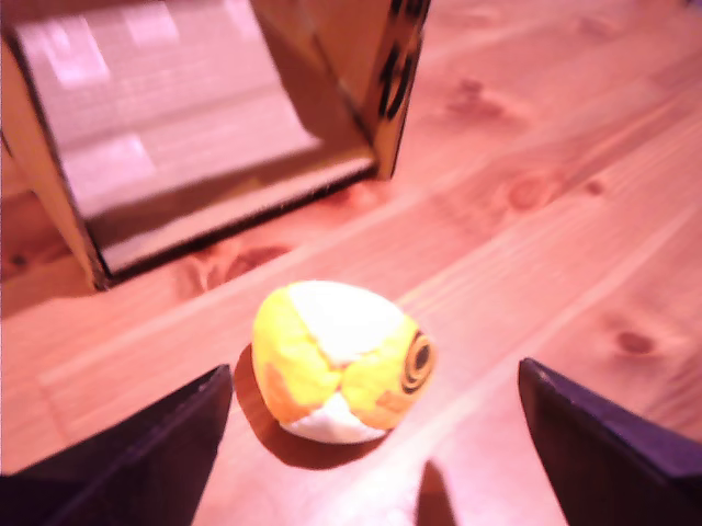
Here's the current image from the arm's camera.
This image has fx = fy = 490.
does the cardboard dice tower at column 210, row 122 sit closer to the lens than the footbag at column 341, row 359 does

No.

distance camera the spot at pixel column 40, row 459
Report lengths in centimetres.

Roughly 15.3 cm.

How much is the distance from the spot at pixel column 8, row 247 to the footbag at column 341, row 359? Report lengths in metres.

Roughly 0.156 m.

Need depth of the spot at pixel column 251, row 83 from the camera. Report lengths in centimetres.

Roughly 23.5 cm.

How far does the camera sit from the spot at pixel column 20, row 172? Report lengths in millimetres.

Roughly 228 mm.

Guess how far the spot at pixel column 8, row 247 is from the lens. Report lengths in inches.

Roughly 7.9 in.

